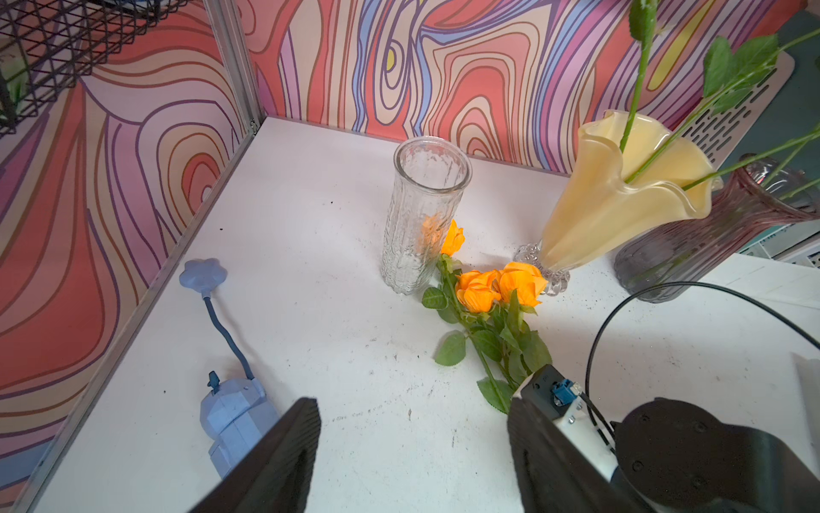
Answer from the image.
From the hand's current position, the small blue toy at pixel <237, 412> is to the left.
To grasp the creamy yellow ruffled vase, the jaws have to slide right.
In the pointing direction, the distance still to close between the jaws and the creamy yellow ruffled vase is 0.229 metres.
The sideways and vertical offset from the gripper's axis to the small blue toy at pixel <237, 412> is 0.160 metres left and 0.154 metres down.
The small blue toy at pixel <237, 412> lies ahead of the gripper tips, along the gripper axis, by 0.111 metres.
